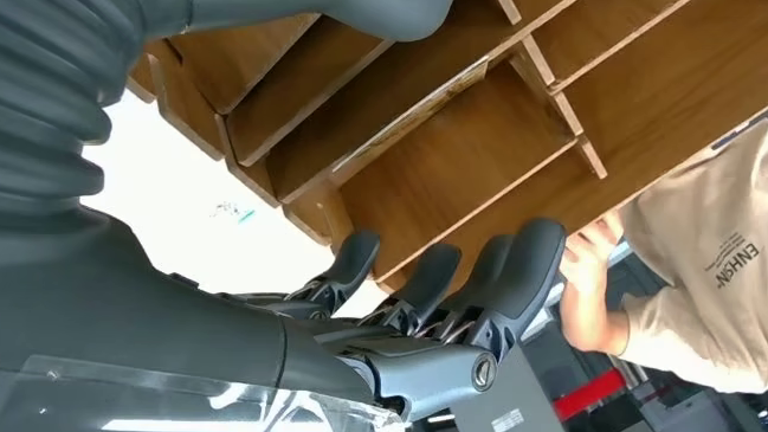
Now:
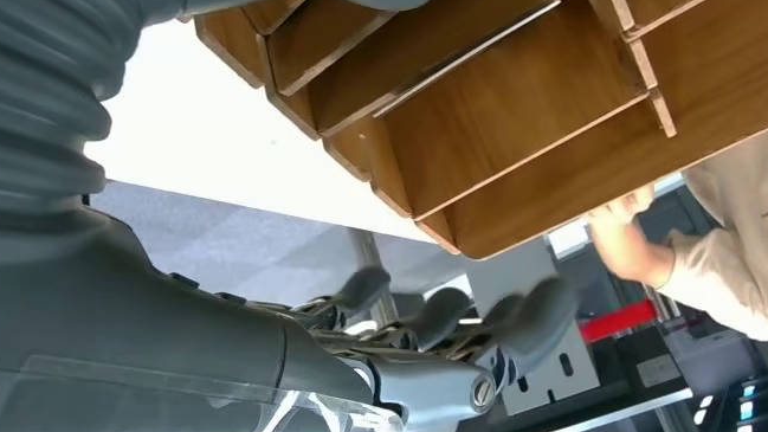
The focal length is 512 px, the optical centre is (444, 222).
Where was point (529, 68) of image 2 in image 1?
[469, 130]
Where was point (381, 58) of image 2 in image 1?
[334, 126]
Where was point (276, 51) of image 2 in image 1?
[234, 128]
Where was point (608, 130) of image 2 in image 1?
[548, 180]
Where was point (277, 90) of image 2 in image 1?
[237, 161]
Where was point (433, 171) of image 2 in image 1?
[390, 233]
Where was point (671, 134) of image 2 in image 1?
[603, 175]
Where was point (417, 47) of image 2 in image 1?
[366, 114]
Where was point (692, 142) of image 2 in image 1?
[624, 181]
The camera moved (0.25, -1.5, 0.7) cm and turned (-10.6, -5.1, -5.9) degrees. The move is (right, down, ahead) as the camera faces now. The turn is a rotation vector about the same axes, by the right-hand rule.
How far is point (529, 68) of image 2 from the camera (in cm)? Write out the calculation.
Match in image 1: (469, 130)
Lens distortion: small
With the camera's turn undone = (469, 130) rotated by (10.6, 5.1, 5.9) degrees = (533, 32)
Disparity in y = 32 - 68 = -36 px
Pixels from centre = 32 - 222 = -190 px
Depth = (focal length × move down - pixels from centre × move ahead) / disparity = (512 × (-1.5) - (-190) × 0.7) / (-36) = (-768 - (-133)) / (-36) = -635 / (-36) = 17.6 cm
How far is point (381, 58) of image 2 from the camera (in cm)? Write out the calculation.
Match in image 1: (334, 126)
Lens distortion: small
With the camera's turn undone = (334, 126) rotated by (10.6, 5.1, 5.9) degrees = (392, 16)
Disparity in y = 16 - 58 = -42 px
Pixels from centre = 16 - 222 = -206 px
Depth = (focal length × move down - pixels from centre × move ahead) / disparity = (512 × (-1.5) - (-206) × 0.7) / (-42) = (-768 - (-144.2)) / (-42) = -623.8 / (-42) = 14.9 cm
